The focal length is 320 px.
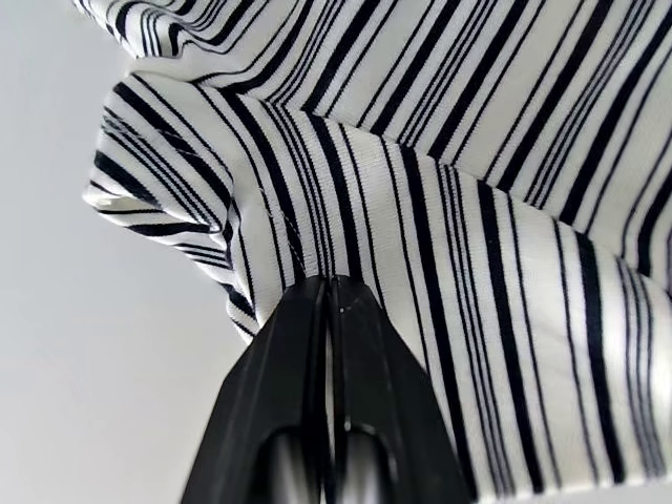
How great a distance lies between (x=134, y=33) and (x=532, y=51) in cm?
12.7

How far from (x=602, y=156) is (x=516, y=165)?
22 millimetres

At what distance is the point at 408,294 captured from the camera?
9.5 centimetres

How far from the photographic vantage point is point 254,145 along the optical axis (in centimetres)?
9.8

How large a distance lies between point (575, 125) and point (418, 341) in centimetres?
7.4

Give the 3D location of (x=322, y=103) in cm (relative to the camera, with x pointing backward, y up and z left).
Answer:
(-9.8, 5.2, 0.5)

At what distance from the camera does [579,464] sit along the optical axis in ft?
0.283

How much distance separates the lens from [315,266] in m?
0.096

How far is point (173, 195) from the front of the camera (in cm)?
9.4

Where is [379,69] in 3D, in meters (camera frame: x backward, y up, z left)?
(-0.096, 0.061, -0.012)

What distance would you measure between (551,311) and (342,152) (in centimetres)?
7.5

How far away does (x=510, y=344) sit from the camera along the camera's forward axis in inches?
3.56

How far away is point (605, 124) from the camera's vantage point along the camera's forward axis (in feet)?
0.281

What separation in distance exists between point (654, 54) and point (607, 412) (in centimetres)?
9.7

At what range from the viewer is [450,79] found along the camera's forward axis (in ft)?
0.306

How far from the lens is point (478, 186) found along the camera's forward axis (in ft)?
0.301

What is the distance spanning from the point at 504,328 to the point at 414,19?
0.095 metres

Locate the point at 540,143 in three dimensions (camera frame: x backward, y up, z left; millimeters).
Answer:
(-89, 36, -57)
